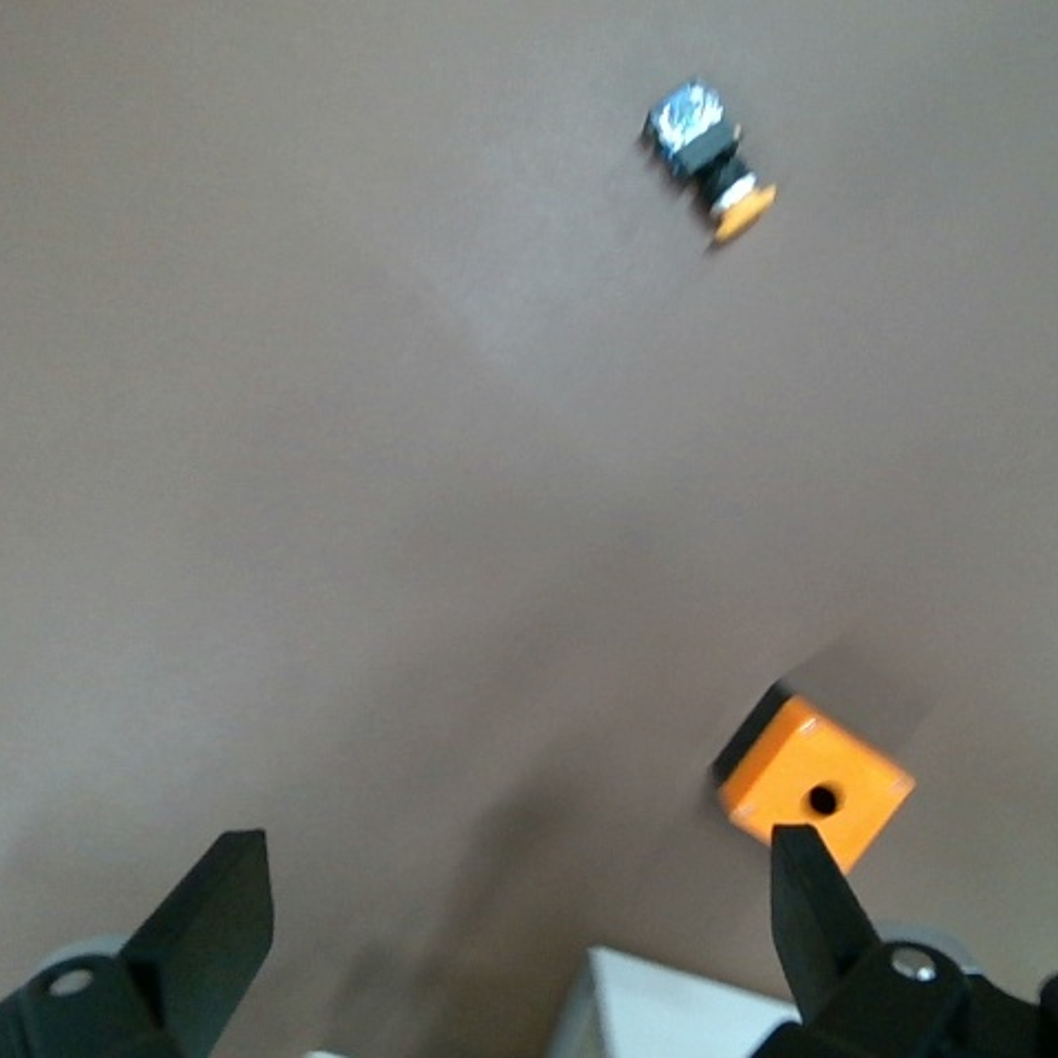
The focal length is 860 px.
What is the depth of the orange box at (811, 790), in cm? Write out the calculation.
Physical size: about 10.0 cm
Opposite edges: (734, 736), (876, 836)
Size in pixels = sqrt((876 - 734)^2 + (836 - 736)^2) = 174 px
Depth = focal length * physical size / size in pixels = 860 * 10.0 / 174 = 49.4 cm
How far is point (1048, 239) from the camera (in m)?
0.498
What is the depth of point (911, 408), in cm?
51.0
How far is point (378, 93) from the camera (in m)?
0.465
